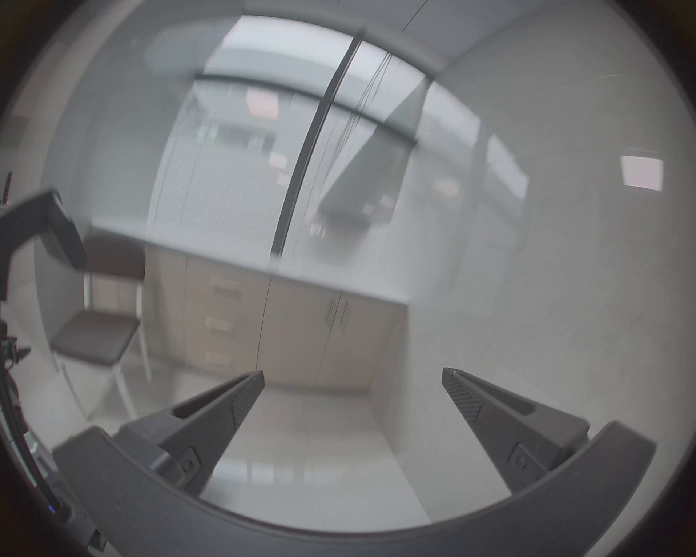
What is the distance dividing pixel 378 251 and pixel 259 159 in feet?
3.76

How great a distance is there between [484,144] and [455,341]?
0.97 metres

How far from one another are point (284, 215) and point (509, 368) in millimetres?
1437

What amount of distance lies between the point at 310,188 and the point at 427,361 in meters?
1.32

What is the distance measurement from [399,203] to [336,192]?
528 mm

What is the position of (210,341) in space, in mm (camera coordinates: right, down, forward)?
(-766, 352, 869)

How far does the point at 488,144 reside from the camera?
66.6 cm

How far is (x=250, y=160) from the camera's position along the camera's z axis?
3.548 ft

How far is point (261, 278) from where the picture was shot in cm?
86.6

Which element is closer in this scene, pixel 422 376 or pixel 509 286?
pixel 509 286

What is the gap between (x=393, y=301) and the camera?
107.3 cm

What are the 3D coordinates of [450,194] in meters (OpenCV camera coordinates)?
(0.569, -0.466, 0.910)

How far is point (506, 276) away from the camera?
0.56 m

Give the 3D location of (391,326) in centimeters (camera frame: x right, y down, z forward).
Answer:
(26.5, 29.2, 111.2)

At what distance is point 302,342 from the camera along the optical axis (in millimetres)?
995

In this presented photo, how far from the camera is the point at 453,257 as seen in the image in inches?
32.61

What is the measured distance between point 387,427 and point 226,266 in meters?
1.27

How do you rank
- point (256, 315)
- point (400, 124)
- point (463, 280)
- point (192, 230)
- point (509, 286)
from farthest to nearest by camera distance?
1. point (400, 124)
2. point (192, 230)
3. point (256, 315)
4. point (463, 280)
5. point (509, 286)

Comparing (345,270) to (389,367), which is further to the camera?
(345,270)

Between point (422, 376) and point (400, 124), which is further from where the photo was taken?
point (400, 124)

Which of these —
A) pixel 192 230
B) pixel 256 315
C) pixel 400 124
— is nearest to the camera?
pixel 256 315

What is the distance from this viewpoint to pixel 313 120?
1.11m

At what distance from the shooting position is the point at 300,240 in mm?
1343
